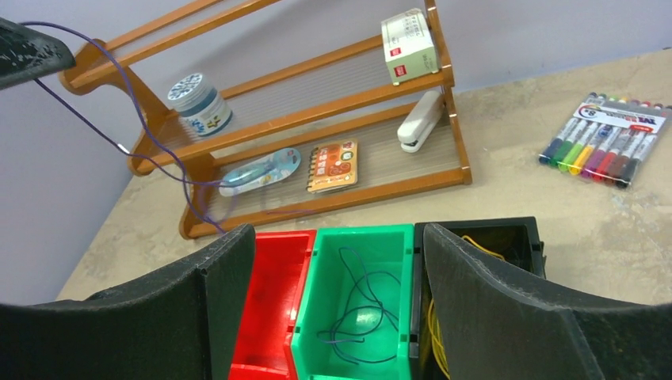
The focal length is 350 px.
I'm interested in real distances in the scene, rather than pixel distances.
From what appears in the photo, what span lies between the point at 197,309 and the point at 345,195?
1.426 ft

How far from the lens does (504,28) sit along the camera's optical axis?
510 mm

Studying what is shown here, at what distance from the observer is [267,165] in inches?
25.00

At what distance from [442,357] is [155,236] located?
58.5 centimetres

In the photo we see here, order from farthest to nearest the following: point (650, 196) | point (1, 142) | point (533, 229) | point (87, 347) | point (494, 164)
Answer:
point (1, 142) > point (494, 164) > point (650, 196) > point (533, 229) > point (87, 347)

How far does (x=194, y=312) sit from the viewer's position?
89 mm

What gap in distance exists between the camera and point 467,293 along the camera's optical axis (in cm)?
9.9

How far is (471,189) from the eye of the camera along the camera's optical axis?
0.475m

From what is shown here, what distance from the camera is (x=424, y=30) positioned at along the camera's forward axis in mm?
402

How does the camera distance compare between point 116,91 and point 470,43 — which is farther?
point 116,91

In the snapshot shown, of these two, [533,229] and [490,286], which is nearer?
[490,286]

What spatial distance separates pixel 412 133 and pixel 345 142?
12.9 centimetres

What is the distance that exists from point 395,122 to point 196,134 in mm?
331

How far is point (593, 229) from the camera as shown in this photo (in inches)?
15.17

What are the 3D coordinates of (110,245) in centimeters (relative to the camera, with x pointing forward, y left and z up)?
(71.9, 48.9, -10.4)

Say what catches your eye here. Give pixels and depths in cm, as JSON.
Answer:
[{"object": "green bin", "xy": [365, 231], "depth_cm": 40.2}]

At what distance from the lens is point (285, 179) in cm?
60.7

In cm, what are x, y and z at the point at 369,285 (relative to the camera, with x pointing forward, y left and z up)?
(44.4, -3.5, -11.6)
